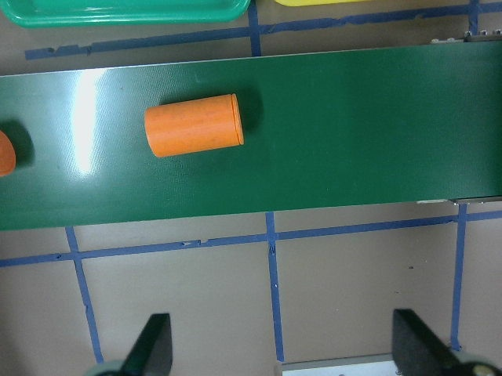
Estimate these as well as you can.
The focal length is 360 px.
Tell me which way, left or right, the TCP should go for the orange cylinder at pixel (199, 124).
Looks like left.
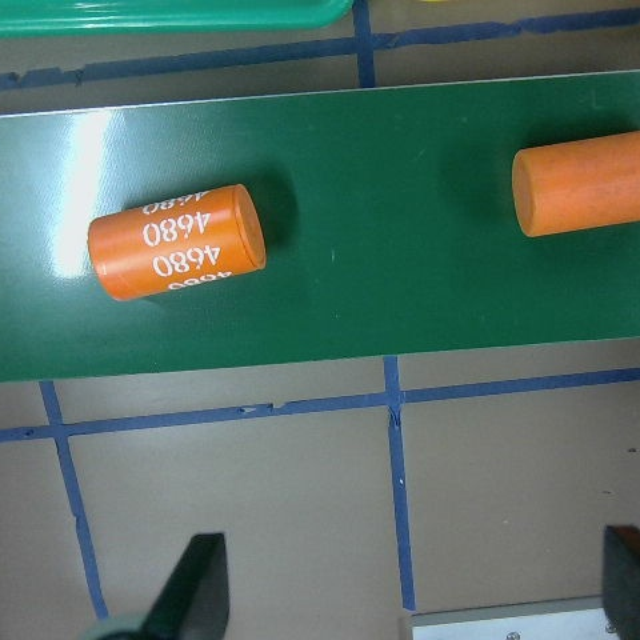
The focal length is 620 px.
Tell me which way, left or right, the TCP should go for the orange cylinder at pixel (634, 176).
Looks like right.
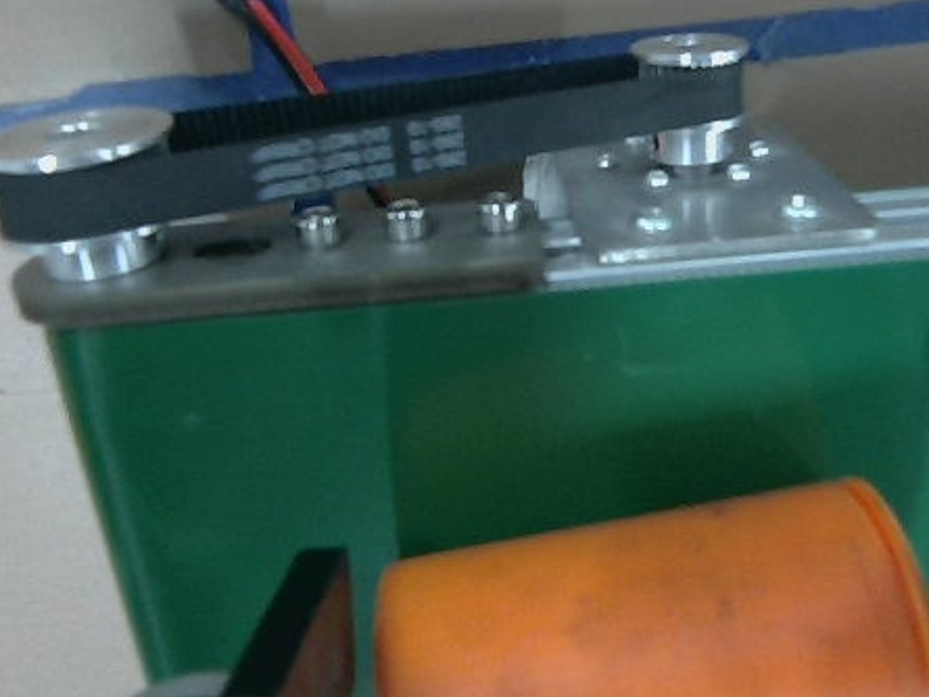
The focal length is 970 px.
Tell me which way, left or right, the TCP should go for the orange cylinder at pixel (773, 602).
Looks like right.
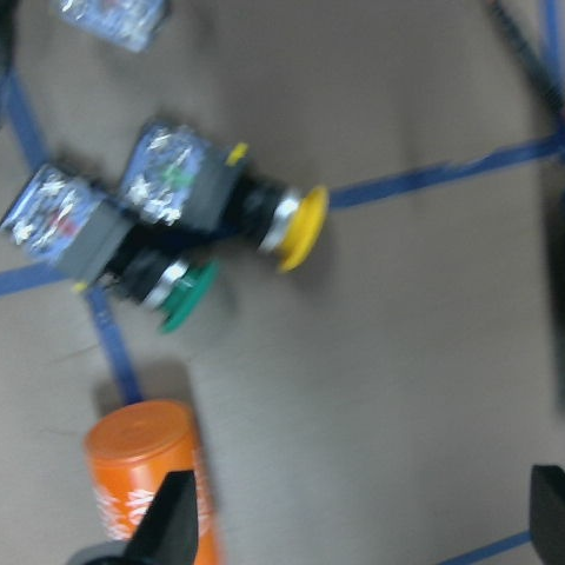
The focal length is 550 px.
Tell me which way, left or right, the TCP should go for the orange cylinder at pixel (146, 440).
Looks like left.
